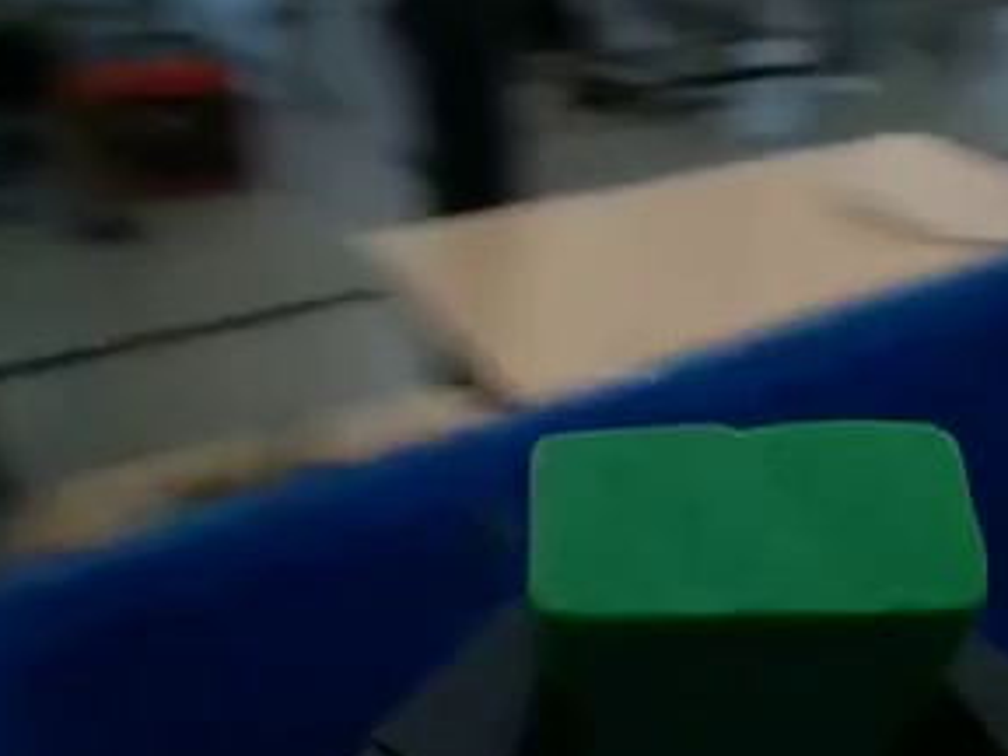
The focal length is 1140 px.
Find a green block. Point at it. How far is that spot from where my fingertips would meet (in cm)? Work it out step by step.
Where the fingertips would meet: pixel (714, 650), depth ≈ 10.9 cm
Green block: pixel (754, 582), depth ≈ 7.8 cm
Forward = object depth - fingertip depth = 7.8 - 10.9 = -3.1 cm
Right of the fingertips ≈ 0.0 cm
Down from the fingertips ≈ -1.0 cm
Distance = √(forward² + right² + down²) = √((-3.1)² + 0.0² + (-1.0)²) = 3.3 cm
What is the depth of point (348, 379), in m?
2.43
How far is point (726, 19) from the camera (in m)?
4.10
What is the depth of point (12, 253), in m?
3.06
